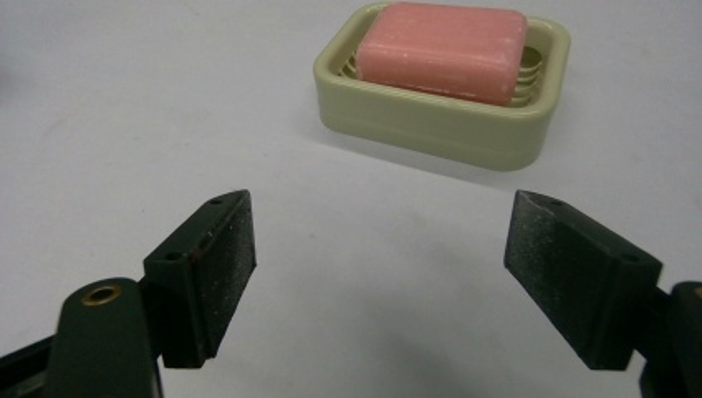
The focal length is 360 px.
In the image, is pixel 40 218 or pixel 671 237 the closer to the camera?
pixel 671 237

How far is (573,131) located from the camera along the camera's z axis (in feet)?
0.614

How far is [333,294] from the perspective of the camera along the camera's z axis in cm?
15.1

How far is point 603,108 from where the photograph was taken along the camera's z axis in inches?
7.62

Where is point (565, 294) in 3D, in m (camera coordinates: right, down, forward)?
(0.047, 0.021, 0.079)

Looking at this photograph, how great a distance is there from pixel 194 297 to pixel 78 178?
0.650ft

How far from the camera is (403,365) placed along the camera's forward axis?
13.2cm

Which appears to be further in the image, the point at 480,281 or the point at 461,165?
the point at 461,165

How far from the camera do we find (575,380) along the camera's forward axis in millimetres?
123

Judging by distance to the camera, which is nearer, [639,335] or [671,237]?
[639,335]

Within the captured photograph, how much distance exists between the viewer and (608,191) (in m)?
0.164

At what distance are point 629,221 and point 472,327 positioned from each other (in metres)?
0.086

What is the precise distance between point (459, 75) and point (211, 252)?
0.448ft

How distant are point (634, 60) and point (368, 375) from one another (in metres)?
0.235

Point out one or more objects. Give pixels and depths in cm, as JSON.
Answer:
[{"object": "cream soap dish", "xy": [429, 125], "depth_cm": 17.4}]

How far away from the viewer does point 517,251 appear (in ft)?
0.313

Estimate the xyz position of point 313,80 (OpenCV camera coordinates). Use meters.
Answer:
(-0.024, -0.078, 0.238)

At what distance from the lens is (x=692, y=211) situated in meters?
0.154
